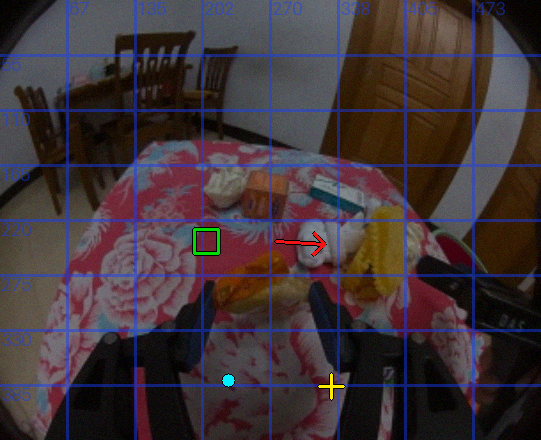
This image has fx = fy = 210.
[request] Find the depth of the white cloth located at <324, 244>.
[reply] The depth is 0.207 meters.
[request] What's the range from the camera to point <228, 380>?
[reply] Around 0.128 meters.
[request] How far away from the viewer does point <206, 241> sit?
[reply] I'd estimate 0.222 meters.
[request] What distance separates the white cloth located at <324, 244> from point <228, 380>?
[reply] About 0.155 meters, straight-line.
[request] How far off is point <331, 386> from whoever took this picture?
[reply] It's about 0.132 meters away.
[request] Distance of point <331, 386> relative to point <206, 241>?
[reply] 0.189 meters or so.
